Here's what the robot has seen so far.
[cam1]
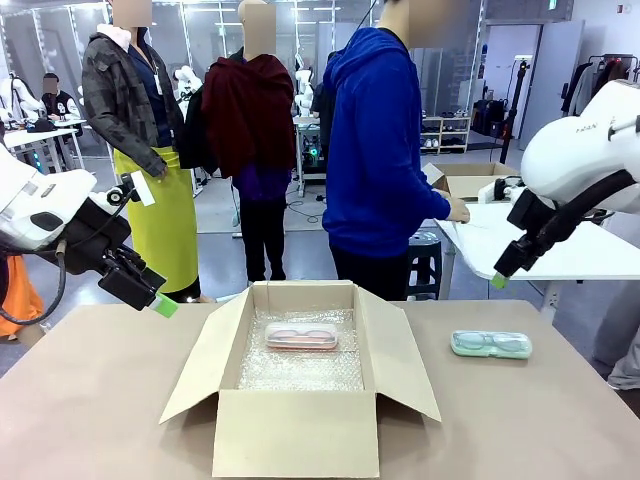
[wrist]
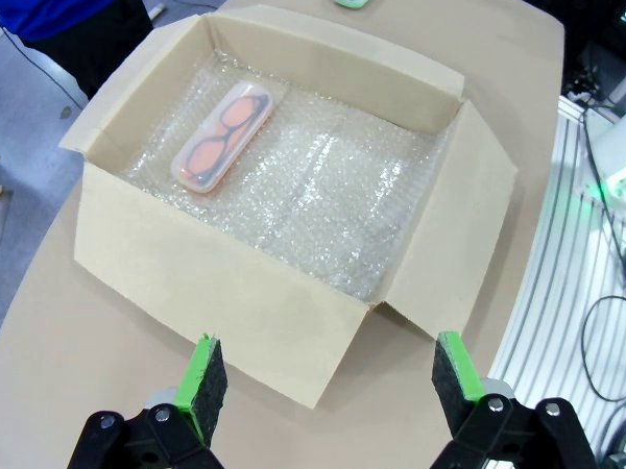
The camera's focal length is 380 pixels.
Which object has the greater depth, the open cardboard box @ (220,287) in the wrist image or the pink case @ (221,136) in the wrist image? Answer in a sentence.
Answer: I think the pink case.
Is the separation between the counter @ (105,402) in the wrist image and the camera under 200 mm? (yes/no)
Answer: No
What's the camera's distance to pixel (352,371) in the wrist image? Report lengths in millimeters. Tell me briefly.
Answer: Roughly 388 mm.
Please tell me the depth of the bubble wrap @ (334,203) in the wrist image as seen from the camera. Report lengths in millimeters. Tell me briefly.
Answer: Approximately 439 mm.
